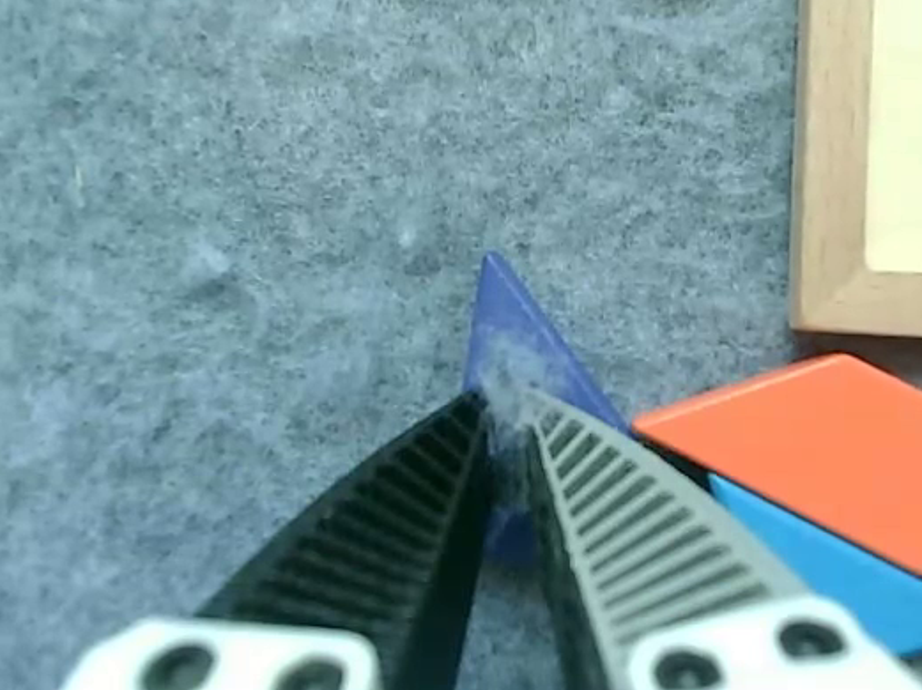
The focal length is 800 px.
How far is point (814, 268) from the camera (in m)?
0.121
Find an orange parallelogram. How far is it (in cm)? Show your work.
Pixel: (898, 471)
Edges: (845, 537), (917, 391)
Apparent size = √((917 − 845)² + (537 − 391)²) = 163 px
Physical size ≈ 2.4 cm
Depth = focal length × physical size ÷ apparent size = 800 × 2.4 ÷ 163 = 11.8 cm
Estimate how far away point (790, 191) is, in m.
0.130
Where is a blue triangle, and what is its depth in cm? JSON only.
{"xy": [912, 614], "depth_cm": 11.7}
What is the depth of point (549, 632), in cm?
12.8
